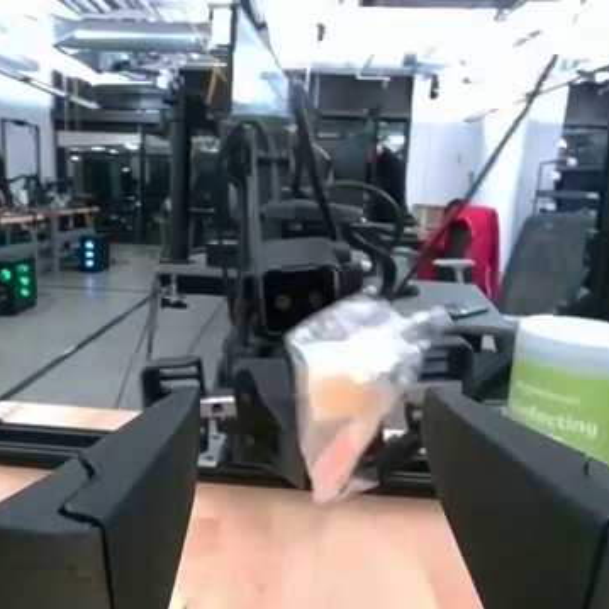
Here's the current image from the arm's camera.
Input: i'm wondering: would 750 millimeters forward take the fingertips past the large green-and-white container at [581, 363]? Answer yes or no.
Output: Yes
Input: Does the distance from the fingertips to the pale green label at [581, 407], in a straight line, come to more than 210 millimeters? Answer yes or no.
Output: Yes
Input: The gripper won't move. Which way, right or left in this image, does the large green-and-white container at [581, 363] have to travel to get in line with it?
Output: Left
